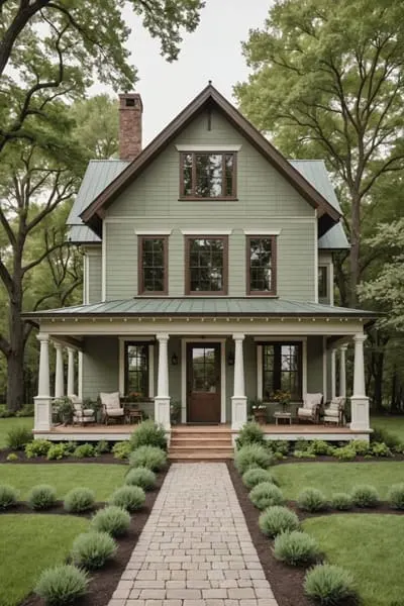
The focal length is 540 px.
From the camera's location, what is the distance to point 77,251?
108 feet

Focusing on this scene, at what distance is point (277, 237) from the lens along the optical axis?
674 inches

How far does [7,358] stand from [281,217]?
51.4 feet

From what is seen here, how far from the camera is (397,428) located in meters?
20.4

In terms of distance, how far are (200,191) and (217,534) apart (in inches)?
463

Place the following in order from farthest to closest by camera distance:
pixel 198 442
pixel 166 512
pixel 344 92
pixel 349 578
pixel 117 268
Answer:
1. pixel 344 92
2. pixel 117 268
3. pixel 198 442
4. pixel 166 512
5. pixel 349 578

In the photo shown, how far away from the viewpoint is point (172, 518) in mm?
8375

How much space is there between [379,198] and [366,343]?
739cm

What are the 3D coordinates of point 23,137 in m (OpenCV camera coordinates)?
(-5.29, -4.90, 16.17)

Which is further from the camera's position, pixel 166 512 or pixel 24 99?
pixel 24 99

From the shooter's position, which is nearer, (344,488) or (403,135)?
(344,488)

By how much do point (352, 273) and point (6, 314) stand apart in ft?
71.8

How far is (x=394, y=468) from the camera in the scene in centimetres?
1196

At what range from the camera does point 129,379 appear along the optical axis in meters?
16.8

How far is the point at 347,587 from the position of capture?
5.42m

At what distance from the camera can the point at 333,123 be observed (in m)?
25.6

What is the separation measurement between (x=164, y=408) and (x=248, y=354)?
143 inches

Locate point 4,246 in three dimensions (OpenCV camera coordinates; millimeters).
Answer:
(-12057, -3423, 33250)

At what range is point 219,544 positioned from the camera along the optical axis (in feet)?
23.4

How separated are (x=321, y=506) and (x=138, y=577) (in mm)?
3562

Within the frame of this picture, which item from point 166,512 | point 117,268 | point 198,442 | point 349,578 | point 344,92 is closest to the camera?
point 349,578

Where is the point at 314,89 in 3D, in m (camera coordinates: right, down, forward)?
(4.70, -8.92, 22.73)

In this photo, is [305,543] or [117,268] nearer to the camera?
[305,543]
